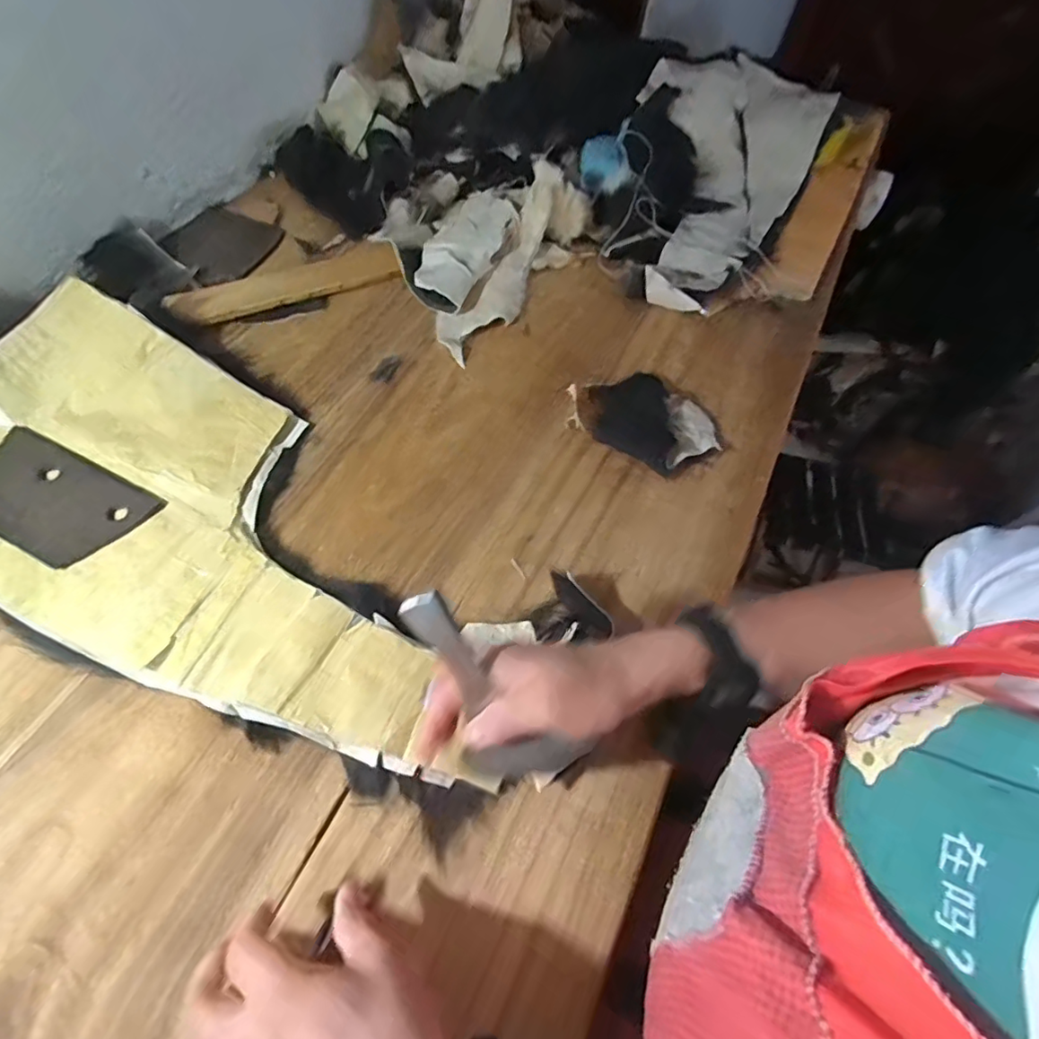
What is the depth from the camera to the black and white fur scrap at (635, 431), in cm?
58.2
